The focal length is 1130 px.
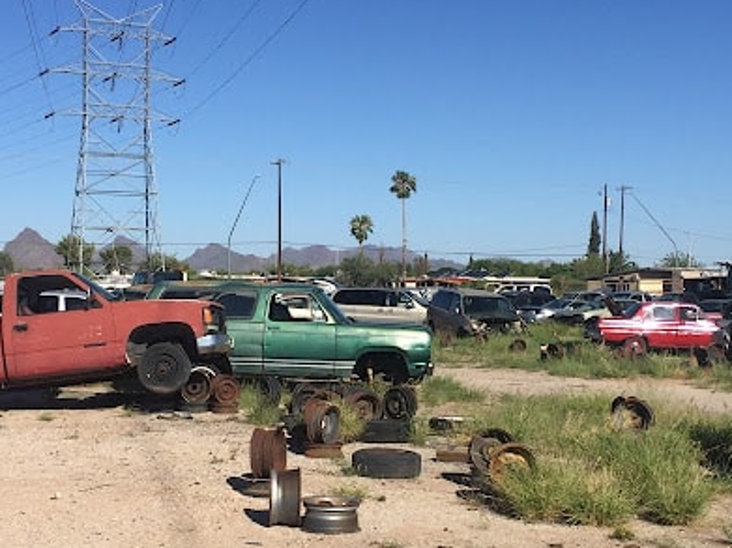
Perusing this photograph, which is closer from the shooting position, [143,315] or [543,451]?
[543,451]

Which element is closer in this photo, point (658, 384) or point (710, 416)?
point (710, 416)

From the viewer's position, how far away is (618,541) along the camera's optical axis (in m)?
8.74

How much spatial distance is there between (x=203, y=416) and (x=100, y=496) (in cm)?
571

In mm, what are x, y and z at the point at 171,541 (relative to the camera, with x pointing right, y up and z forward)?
(-1497, -2061, 8575)

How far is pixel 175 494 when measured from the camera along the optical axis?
33.8 ft

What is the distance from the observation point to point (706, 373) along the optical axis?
82.3 feet

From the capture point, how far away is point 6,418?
52.6 feet

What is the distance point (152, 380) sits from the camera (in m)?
16.0

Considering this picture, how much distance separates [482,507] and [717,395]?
12.4m

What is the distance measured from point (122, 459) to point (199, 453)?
87cm

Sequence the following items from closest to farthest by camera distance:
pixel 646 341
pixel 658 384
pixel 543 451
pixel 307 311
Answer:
pixel 543 451
pixel 307 311
pixel 658 384
pixel 646 341

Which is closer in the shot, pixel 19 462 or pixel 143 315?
pixel 19 462

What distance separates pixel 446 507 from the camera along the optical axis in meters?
9.98

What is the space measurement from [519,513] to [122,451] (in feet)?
17.2

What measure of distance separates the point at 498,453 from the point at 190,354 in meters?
7.06

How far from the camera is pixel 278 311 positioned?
1742 centimetres

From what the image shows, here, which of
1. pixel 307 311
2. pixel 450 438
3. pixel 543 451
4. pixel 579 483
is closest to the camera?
pixel 579 483

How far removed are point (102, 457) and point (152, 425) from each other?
261 cm

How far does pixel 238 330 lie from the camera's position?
1724cm

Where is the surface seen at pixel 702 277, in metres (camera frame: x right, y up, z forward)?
(19.90, -0.26, 66.87)

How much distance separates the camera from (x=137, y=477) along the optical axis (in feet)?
36.6

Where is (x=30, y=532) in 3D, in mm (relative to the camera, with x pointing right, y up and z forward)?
(-2667, -2058, 8870)
